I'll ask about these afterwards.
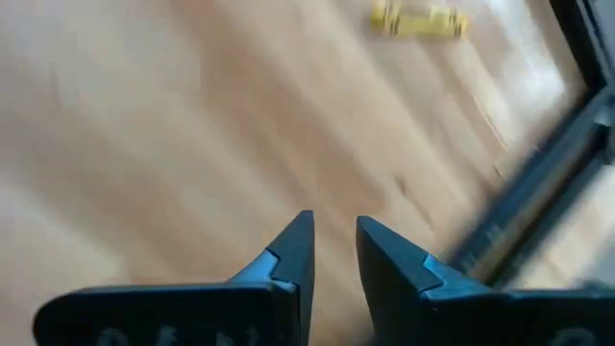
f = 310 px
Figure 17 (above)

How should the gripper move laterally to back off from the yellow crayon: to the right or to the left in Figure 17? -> left
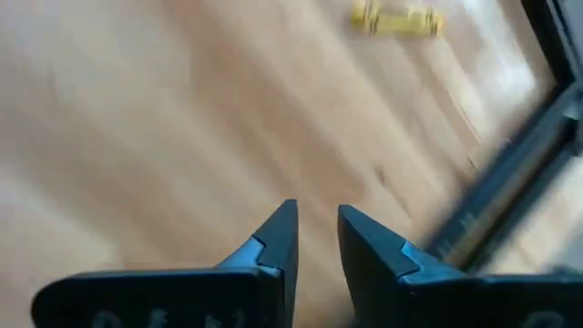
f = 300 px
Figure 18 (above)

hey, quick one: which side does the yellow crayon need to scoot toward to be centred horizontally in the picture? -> left
